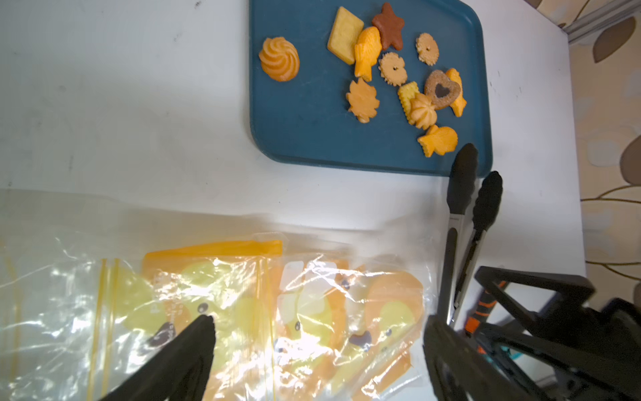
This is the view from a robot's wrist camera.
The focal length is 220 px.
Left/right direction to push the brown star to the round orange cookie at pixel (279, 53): left.
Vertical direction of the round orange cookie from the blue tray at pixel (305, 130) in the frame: up
